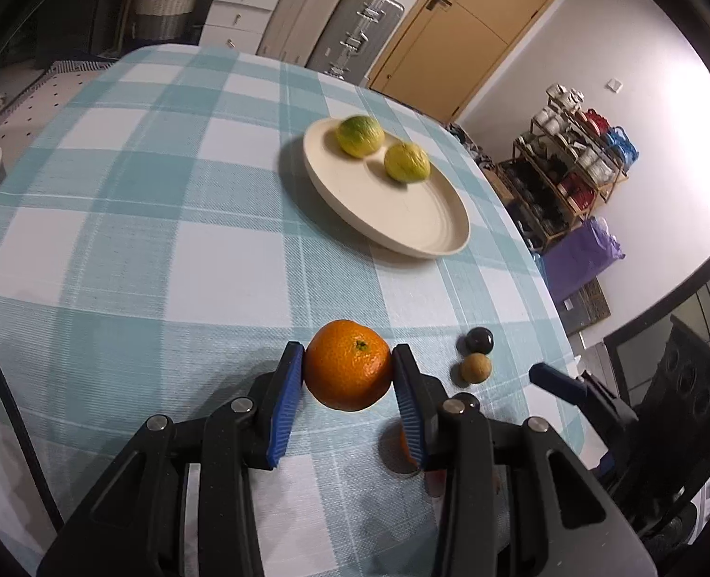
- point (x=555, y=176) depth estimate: 147.1 centimeters
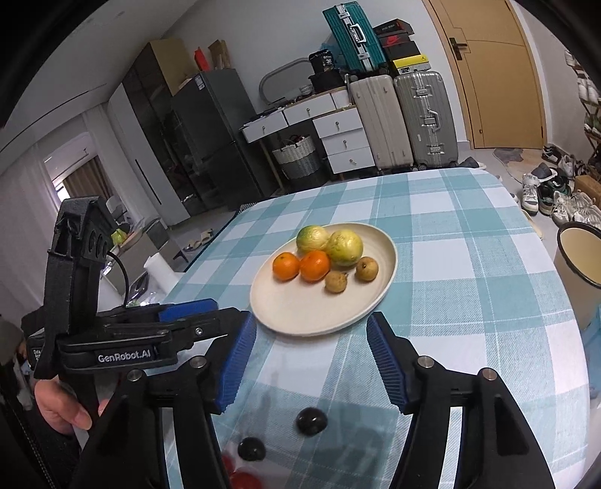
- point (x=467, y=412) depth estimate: 5.5 centimeters
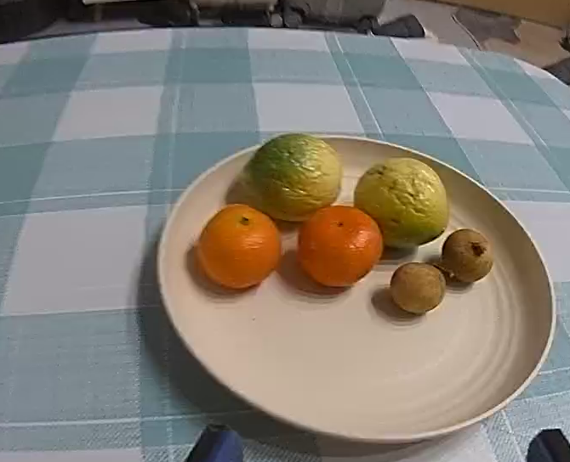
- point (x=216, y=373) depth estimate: 22.0 centimeters
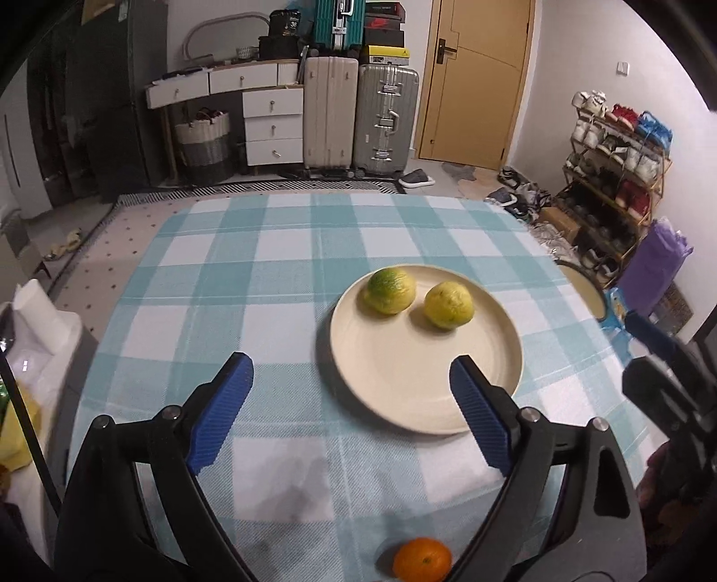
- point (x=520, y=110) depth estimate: 201.3 centimeters
